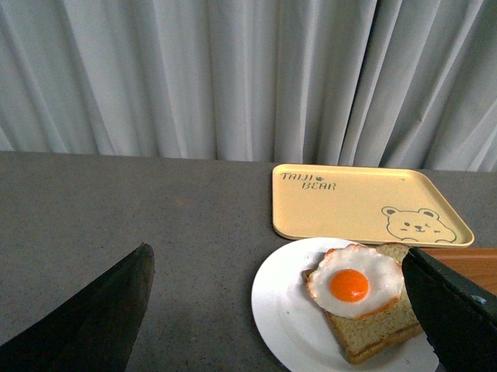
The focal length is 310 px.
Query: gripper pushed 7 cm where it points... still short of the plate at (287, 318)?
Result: Yes.
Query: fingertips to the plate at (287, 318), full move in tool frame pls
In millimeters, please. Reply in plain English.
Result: The hand-frame displacement from the fingertips to the plate at (287, 318) is 37 mm right, 234 mm down and 154 mm forward.
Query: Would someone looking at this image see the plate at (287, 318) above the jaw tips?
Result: No.
